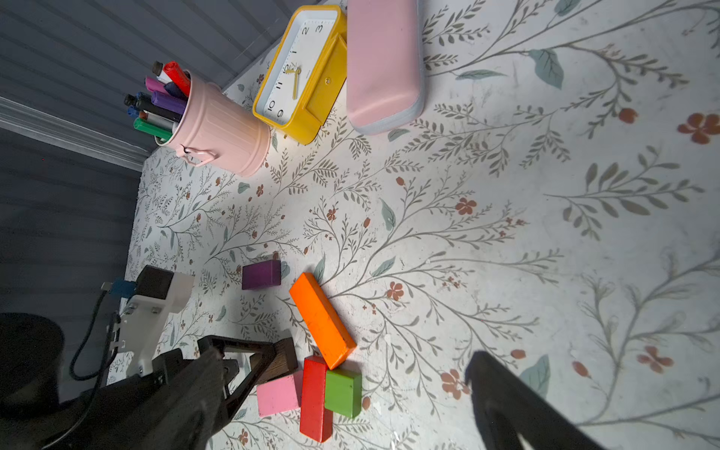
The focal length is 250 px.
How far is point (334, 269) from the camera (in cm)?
27.0
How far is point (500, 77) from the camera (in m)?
0.21
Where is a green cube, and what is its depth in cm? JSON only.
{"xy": [343, 381], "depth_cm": 22.2}
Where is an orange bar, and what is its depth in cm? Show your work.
Position in the image: (336, 344)
Edge pixels: (296, 281), (345, 359)
Size in pixels = sqrt((345 - 296)**2 + (359 - 281)**2) = 92 px
Actual size ~ 8.9 cm
Depth = focal length * actual size / size in pixels = 250 * 8.9 / 92 = 24.2 cm
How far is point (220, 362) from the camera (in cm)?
9.6
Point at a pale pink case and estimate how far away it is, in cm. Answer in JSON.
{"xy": [386, 69], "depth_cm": 22.6}
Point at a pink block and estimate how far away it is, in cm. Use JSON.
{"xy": [278, 392], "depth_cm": 26.0}
